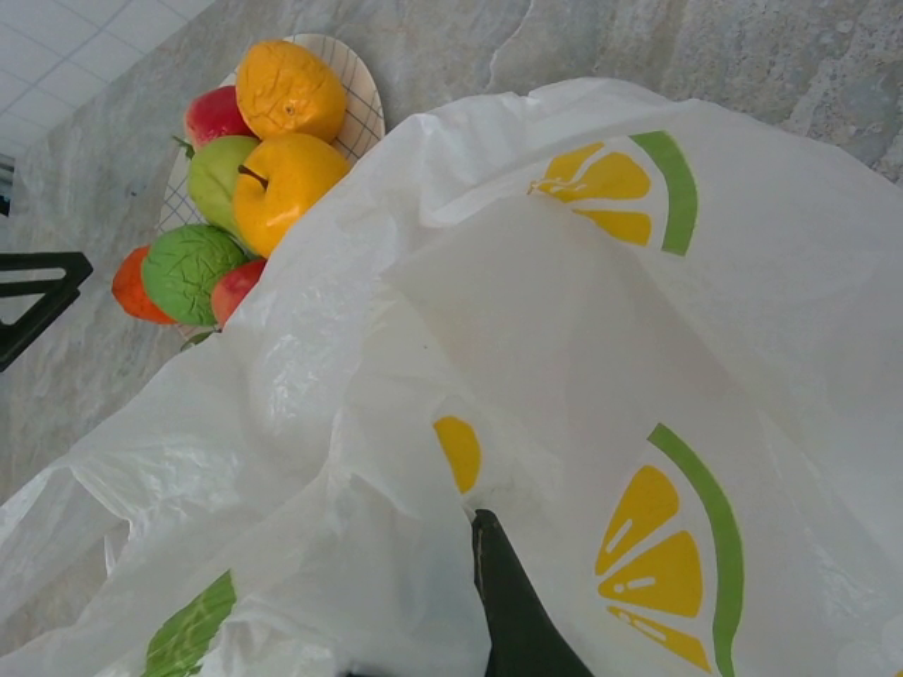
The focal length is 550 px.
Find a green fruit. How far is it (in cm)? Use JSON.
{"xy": [189, 257], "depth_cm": 36.3}
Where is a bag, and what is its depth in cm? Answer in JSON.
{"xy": [687, 339], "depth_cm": 21.3}
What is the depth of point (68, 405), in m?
0.551
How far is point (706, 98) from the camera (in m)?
0.262
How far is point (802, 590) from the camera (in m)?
0.189
